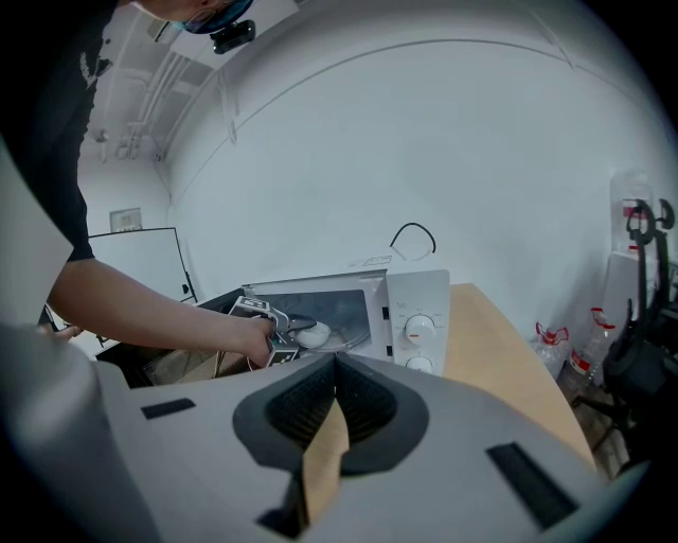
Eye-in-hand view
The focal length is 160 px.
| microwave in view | yes |
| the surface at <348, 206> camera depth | 728 millimeters |
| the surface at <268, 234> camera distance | 951 millimeters |
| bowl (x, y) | <310, 334> |
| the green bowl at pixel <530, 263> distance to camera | not in view |
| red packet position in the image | not found |
